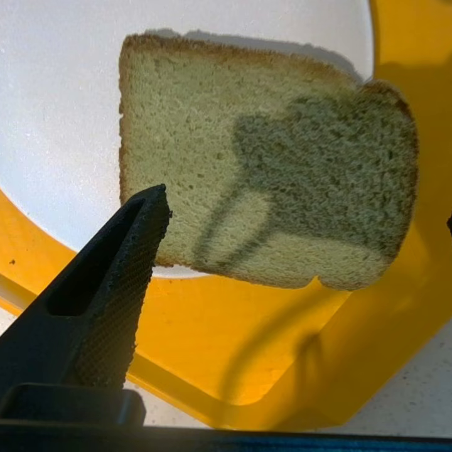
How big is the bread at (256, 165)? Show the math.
Real size ≈ 12.4 cm
Edges: (121, 145), (415, 190)
Apparent size = √((415 - 121)² + (190 - 145)²) = 297 px
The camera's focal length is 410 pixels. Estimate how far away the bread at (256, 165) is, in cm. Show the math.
Distance from the camera = focal length · real size / apparent size = 410 · 12.4 / 297 = 17.1 cm
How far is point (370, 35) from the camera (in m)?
0.164
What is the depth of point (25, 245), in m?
0.243
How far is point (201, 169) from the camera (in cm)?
17.2
